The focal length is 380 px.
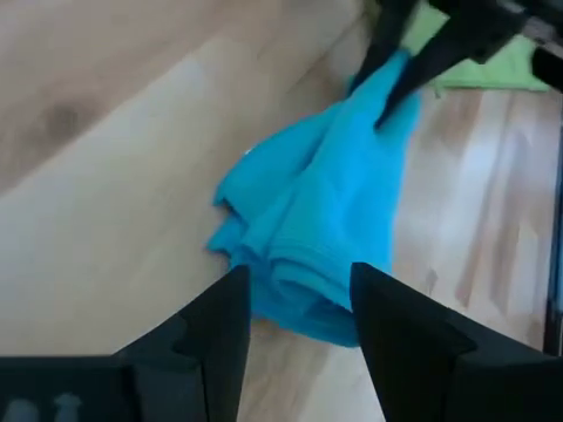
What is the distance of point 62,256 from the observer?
0.378 feet

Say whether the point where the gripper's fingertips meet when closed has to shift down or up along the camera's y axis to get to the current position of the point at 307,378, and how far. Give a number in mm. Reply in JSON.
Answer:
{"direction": "down", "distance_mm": 50}

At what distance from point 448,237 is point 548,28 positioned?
129 mm

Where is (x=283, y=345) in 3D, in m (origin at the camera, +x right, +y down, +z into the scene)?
(0.001, 0.056, 0.156)

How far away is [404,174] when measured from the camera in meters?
0.25

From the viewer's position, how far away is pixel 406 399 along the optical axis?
7.4cm

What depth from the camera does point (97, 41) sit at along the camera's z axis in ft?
0.47

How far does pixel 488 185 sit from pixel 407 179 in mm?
115

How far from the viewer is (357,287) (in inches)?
3.92

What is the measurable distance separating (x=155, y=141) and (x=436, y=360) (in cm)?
12.3

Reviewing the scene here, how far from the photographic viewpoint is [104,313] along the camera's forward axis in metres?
0.12

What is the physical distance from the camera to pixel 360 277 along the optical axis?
0.10 m

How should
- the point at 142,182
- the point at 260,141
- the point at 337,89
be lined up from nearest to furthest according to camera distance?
the point at 142,182
the point at 260,141
the point at 337,89

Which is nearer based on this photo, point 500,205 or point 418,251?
point 418,251

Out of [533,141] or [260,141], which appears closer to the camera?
[260,141]

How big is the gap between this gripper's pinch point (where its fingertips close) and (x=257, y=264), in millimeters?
28

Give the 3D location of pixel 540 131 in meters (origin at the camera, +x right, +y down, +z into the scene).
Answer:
(0.290, -0.089, 0.438)

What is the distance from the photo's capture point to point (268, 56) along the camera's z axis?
0.651 feet

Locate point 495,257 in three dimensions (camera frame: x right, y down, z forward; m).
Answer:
(0.161, 0.035, 0.292)

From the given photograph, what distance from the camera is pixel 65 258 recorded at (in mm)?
115

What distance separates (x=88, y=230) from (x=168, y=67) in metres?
0.08

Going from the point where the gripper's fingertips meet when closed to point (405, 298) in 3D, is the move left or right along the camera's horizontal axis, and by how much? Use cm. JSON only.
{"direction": "right", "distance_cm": 2.1}

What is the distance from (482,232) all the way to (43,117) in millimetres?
287

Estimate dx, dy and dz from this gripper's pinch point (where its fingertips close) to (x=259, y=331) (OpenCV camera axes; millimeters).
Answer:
(-14, 28, 42)

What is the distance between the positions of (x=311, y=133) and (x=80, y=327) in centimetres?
12.1

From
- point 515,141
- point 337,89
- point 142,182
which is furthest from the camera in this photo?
point 515,141
